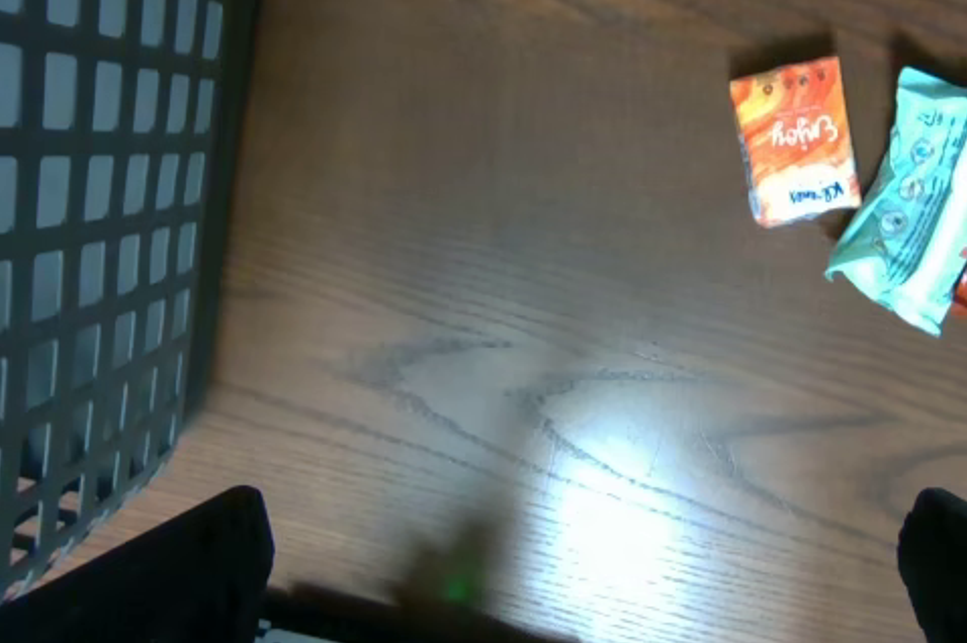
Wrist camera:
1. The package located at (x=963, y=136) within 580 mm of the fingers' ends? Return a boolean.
True
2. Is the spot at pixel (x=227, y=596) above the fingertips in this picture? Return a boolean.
False
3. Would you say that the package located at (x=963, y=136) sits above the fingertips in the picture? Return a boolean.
True
